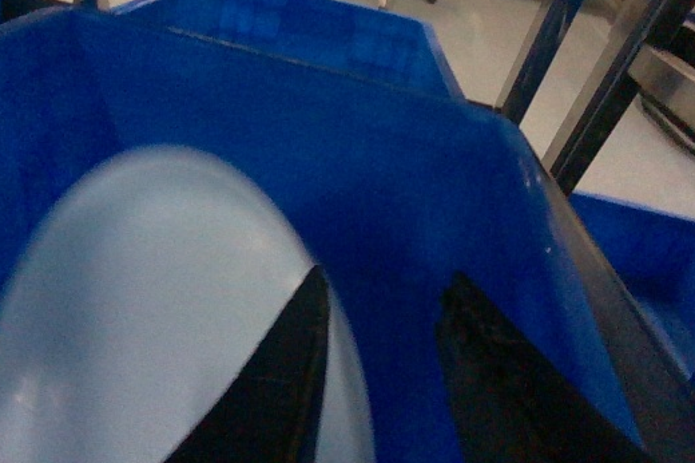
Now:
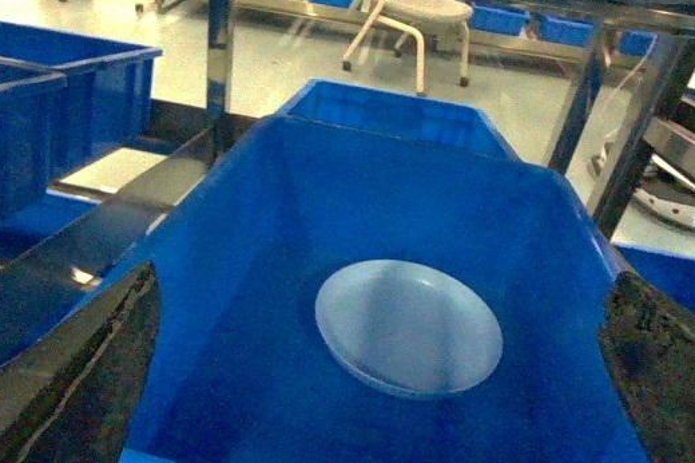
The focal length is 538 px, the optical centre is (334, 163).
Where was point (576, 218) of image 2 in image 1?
[529, 205]
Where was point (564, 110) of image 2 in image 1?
[532, 32]
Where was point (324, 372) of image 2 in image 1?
hidden
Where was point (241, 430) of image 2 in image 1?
out of view
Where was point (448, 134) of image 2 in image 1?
[387, 54]
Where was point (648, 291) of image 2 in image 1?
on the gripper
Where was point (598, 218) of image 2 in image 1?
[560, 167]
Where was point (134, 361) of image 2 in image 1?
on the gripper
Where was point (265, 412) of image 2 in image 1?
out of view
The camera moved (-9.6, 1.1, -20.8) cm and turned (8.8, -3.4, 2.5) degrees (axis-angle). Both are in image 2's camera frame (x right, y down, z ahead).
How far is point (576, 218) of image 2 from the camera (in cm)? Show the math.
Same point in image 1: (529, 205)
Lens distortion: small
With the camera's turn undone = (529, 205) rotated by (-8.8, 3.4, -2.5) degrees = (575, 282)
Shift in y = 282 - 218 = 64 px
Pixels from centre = 282 - 163 = 119 px
Depth = (focal length * move down - pixels from centre * move ahead) / shift = (538 * 1.1 - 119 * (-20.8)) / 64 = (591.8 - (-2475.2)) / 64 = 3067 / 64 = 47.9 cm
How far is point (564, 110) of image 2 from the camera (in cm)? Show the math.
Same point in image 1: (532, 32)
Lens distortion: small
With the camera's turn undone = (532, 32) rotated by (-8.8, 3.4, -2.5) degrees = (559, 106)
Shift in x = 559 - 564 = -5 px, too small to triangulate
Depth by eye ~ 98.0 cm
